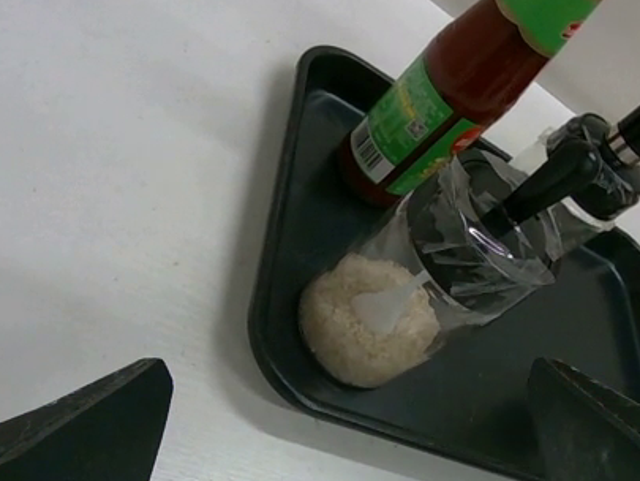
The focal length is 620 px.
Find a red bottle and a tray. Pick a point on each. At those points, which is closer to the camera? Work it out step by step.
Red bottle: pixel (481, 62), depth ≈ 28.8 cm
Tray: pixel (457, 407), depth ≈ 33.3 cm
Comparison: 28.8 < 33.3
Closer to the camera: red bottle
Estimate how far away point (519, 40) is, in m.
0.277
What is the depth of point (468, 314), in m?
0.237
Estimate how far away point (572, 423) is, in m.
0.119
